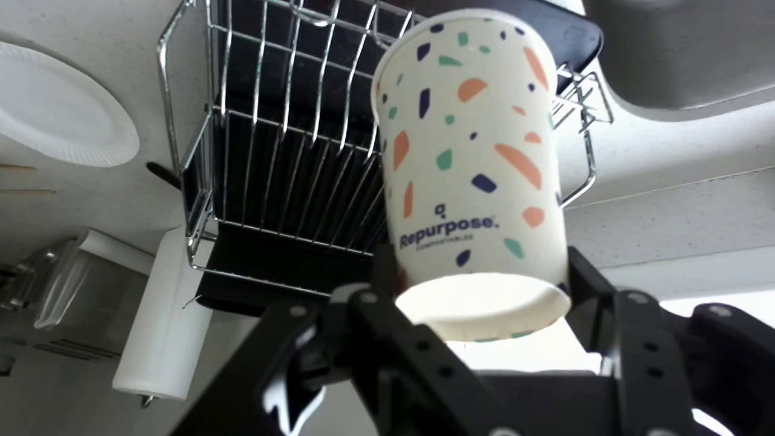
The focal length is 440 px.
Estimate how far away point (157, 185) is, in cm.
73.3
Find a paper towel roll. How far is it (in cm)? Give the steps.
Location: (166, 321)
Endpoints: (139, 305), (208, 328)
Apparent size = √((208 - 139)² + (328 - 305)²) = 73 px
Actual size ≈ 12.5 cm
Distance = focal length × actual size / apparent size = 440 × 12.5 / 73 = 75.3 cm
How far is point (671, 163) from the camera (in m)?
0.561
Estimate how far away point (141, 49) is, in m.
0.489
